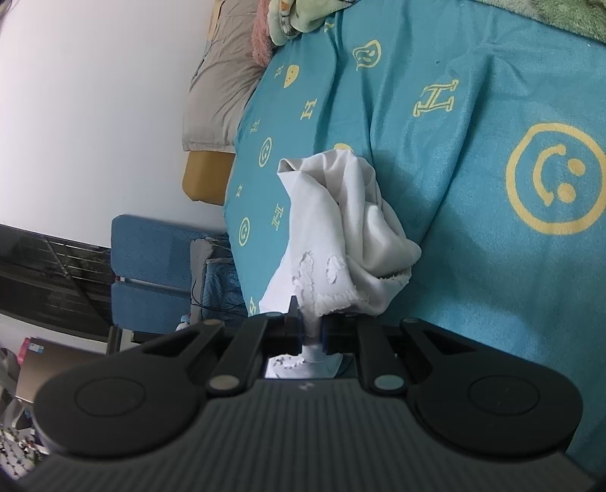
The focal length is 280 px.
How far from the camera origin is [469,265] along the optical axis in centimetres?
16.6

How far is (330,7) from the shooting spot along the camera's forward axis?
16.48 inches

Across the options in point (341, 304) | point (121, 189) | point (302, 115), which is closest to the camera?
point (341, 304)

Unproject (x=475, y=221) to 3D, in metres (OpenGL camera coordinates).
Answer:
(0.113, 0.009, -0.166)

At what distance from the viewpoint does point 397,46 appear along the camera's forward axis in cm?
27.7

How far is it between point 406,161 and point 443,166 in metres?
0.050

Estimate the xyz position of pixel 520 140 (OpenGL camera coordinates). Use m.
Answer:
(0.141, 0.063, -0.140)

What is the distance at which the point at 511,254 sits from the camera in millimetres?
138

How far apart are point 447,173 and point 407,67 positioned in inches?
6.48

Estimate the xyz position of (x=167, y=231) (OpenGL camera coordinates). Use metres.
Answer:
(-0.703, 0.017, -1.297)

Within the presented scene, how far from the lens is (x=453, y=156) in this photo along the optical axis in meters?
0.185

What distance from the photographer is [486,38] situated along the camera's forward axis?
0.166 m

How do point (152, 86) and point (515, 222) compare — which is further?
point (152, 86)

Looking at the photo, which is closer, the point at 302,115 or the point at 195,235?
the point at 302,115

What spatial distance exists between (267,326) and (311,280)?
33 mm

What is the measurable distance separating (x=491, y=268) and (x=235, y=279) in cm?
105.0

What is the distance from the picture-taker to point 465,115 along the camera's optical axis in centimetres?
17.4

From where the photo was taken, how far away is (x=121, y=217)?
1198 mm

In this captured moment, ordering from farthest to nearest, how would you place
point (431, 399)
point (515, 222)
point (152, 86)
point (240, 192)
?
point (152, 86) > point (240, 192) > point (515, 222) > point (431, 399)

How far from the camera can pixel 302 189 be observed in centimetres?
14.6

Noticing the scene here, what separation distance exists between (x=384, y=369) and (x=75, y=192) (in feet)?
5.139

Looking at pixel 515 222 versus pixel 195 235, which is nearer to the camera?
pixel 515 222

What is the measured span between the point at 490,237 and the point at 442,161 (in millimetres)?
71
